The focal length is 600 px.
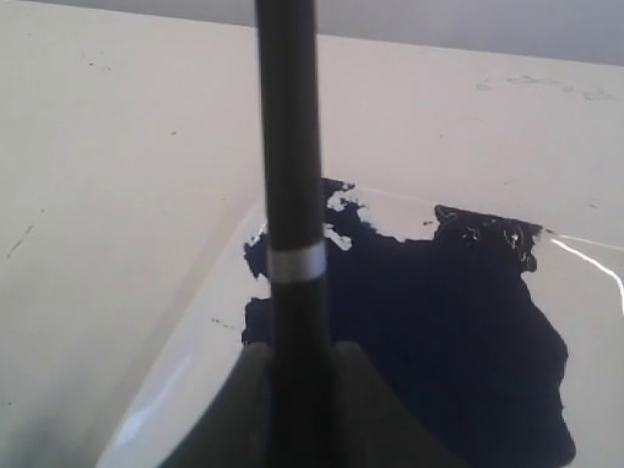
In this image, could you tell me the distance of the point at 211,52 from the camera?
51.3cm

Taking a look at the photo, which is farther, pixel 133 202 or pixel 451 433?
pixel 133 202

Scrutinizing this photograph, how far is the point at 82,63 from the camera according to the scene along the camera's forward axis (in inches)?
20.80

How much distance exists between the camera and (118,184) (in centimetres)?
42.6

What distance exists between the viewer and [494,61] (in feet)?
1.497

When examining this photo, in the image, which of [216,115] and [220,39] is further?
[220,39]

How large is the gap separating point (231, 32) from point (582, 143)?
303 mm

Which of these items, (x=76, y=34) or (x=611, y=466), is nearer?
(x=611, y=466)

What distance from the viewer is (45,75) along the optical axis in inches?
20.61

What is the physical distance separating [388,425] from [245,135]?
0.374 metres

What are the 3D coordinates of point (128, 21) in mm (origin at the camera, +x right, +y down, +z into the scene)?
(-172, -199, 561)

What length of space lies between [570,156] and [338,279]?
0.562 feet

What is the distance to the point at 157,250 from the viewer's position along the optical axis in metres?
0.382

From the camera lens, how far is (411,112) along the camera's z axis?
1.423 ft

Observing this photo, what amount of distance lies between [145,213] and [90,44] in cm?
23.0

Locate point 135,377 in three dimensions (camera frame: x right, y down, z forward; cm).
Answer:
(-9.6, 7.9, 32.8)

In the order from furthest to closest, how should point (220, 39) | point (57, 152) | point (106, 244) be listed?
1. point (220, 39)
2. point (57, 152)
3. point (106, 244)

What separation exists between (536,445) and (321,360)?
219 millimetres

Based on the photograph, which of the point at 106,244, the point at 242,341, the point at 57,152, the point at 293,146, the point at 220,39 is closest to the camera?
the point at 293,146

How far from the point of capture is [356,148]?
418 mm

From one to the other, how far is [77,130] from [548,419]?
38.4 cm

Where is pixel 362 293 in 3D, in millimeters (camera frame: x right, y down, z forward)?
(28, 33, 338)

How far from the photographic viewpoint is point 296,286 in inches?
3.71
